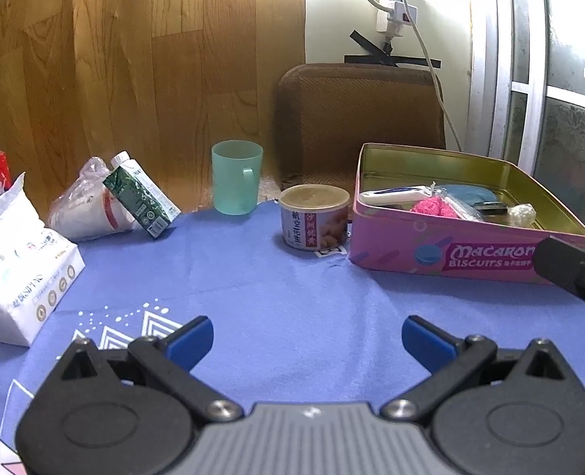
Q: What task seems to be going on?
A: The open, empty gripper seems to be getting ready to pick up or put away items on the table.
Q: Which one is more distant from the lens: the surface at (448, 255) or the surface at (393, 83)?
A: I think the surface at (393, 83).
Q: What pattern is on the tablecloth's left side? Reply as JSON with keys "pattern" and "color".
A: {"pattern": "zigzags and dots", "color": "white"}
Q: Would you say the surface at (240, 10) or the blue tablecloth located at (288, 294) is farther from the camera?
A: The surface at (240, 10) is the farther one.
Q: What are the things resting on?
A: A table covered with a cloth
